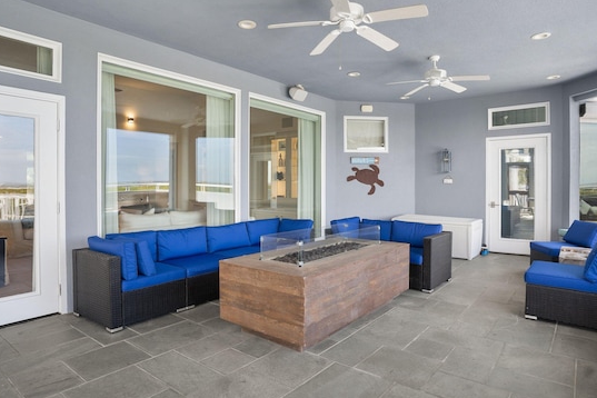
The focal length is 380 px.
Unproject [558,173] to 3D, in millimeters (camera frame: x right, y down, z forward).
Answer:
(4322, -417, 6203)

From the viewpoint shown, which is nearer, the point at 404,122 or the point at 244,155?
the point at 244,155

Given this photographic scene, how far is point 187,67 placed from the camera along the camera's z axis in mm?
4686

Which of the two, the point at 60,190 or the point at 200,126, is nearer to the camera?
the point at 60,190

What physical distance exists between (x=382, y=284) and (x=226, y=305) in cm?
149

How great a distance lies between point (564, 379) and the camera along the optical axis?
242cm

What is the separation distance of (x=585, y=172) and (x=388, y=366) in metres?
5.56

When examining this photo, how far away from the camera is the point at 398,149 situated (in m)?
7.58

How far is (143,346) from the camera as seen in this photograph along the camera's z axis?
2963 mm

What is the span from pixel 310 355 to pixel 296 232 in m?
1.23

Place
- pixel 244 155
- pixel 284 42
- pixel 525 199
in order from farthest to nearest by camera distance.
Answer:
1. pixel 525 199
2. pixel 244 155
3. pixel 284 42

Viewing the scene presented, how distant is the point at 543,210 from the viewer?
640 centimetres

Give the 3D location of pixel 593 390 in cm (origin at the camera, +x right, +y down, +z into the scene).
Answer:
(179, 117, 229)

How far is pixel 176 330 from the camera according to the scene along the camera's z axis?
328 cm

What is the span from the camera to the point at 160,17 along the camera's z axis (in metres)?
3.65

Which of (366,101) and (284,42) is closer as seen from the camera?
(284,42)

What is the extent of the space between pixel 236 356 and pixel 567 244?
15.9 ft

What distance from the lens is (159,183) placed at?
14.9 ft

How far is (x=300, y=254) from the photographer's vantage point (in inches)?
123

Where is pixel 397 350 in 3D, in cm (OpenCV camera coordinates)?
(75, 115, 285)

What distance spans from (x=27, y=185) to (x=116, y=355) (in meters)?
1.84

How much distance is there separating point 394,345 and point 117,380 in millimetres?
1974

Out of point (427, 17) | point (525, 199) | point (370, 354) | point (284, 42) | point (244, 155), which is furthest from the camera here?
point (525, 199)
